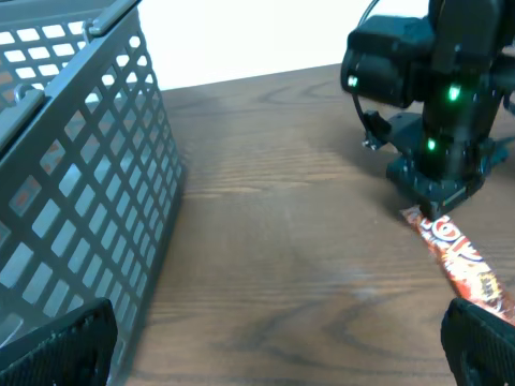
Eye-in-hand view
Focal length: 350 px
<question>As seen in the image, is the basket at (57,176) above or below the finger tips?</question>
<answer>The basket at (57,176) appears above the finger tips in the image.</answer>
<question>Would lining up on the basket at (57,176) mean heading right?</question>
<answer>no</answer>
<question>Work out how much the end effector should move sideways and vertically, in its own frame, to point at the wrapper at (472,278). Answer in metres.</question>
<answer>Move the gripper 0.210 metres to the right and 0.173 metres down.</answer>
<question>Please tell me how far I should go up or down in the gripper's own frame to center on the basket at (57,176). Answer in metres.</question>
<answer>For the arm to point straight at the basket at (57,176), its up/down shift in the gripper's frame is 0.023 metres down.</answer>
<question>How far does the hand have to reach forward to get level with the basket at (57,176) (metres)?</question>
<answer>Roughly 0.150 metres ahead of the tips.</answer>
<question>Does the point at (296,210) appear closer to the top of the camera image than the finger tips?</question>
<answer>Yes.</answer>
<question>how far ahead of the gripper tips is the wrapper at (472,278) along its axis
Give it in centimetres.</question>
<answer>Still 22.2 centimetres.</answer>
